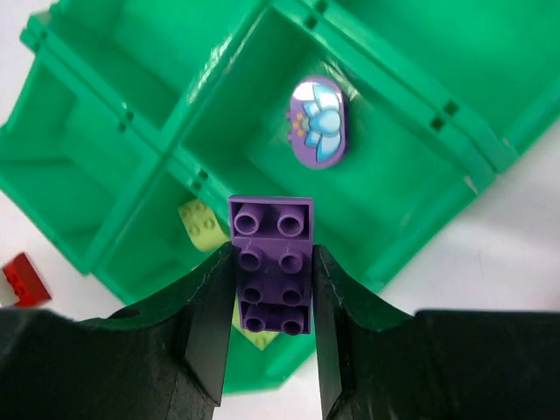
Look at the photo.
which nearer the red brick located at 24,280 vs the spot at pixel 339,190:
spot at pixel 339,190
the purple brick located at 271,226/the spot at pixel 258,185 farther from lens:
spot at pixel 258,185
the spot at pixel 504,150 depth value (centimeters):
20
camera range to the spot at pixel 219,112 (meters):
0.23
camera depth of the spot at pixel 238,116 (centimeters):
26
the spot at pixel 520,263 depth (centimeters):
26
